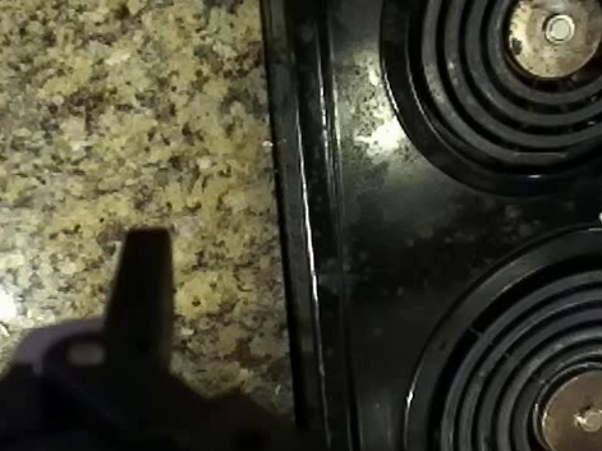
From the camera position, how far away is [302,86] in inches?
18.28

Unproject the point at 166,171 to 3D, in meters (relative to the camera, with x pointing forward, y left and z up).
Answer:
(0.548, 0.080, 0.032)

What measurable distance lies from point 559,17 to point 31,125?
0.293 meters

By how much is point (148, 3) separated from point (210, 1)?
0.115 feet

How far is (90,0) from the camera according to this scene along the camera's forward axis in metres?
0.516

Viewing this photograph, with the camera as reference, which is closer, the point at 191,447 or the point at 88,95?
the point at 191,447

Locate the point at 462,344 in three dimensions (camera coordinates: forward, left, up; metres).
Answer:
(0.493, -0.083, -0.061)

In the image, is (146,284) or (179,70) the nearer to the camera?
(146,284)

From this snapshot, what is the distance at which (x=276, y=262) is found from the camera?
0.569 metres

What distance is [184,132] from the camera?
54.4cm

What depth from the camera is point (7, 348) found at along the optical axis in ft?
1.833

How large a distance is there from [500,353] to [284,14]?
0.680ft

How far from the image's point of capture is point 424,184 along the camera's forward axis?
19.10 inches

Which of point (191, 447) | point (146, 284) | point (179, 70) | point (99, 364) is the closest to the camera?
point (191, 447)

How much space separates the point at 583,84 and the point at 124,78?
251 millimetres

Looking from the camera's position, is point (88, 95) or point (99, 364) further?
point (88, 95)

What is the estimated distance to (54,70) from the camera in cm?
52.1

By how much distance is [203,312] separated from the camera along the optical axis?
571 millimetres

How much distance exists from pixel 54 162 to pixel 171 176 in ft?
0.225

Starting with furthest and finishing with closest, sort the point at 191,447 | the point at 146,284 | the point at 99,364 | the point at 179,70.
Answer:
the point at 179,70 → the point at 146,284 → the point at 99,364 → the point at 191,447

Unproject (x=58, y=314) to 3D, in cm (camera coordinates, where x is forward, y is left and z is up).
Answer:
(56.0, 14.6, -5.4)

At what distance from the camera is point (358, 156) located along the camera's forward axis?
475 millimetres
